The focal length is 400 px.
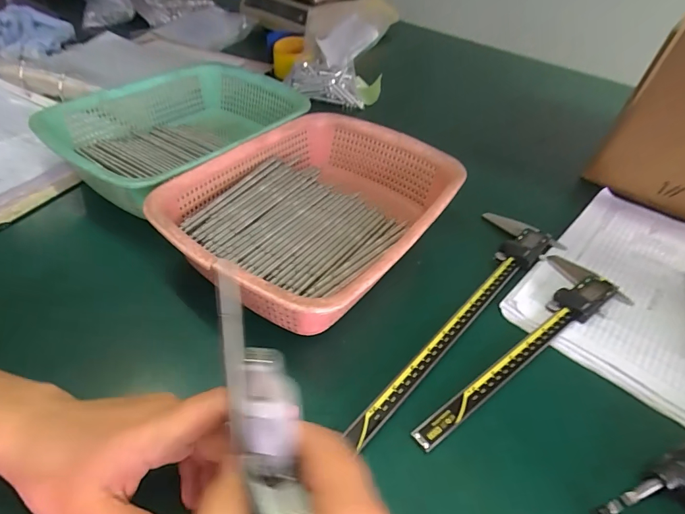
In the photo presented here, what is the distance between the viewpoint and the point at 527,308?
1.314ft

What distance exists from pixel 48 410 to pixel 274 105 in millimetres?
471

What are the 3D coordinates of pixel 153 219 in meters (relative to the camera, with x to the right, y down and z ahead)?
(-0.158, -0.031, 0.320)

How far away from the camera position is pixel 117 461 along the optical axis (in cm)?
17.8

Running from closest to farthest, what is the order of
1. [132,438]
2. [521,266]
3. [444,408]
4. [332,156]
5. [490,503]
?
[132,438], [490,503], [444,408], [521,266], [332,156]

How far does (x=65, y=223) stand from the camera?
1.323 ft

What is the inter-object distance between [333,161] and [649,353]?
0.388 metres

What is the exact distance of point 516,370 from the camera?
1.137 ft

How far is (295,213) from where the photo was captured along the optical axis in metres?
0.394

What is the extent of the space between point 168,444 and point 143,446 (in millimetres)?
11

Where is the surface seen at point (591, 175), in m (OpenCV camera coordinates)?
(0.346, -0.114, 0.589)

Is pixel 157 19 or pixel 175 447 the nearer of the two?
pixel 175 447

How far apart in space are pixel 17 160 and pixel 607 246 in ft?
2.293

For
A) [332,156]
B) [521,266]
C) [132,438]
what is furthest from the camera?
[332,156]

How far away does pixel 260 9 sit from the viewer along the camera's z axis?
78.9cm

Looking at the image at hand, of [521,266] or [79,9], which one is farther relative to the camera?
[79,9]

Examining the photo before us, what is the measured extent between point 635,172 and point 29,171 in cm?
76.7

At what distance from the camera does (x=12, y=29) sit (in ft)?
2.094

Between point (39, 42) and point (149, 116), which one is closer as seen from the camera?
point (149, 116)

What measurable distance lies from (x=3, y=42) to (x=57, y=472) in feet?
2.573

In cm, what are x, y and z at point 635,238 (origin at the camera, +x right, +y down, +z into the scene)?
(33.9, -2.2, 49.5)

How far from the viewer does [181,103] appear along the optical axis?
0.551 m

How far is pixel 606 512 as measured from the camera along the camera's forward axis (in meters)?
0.270
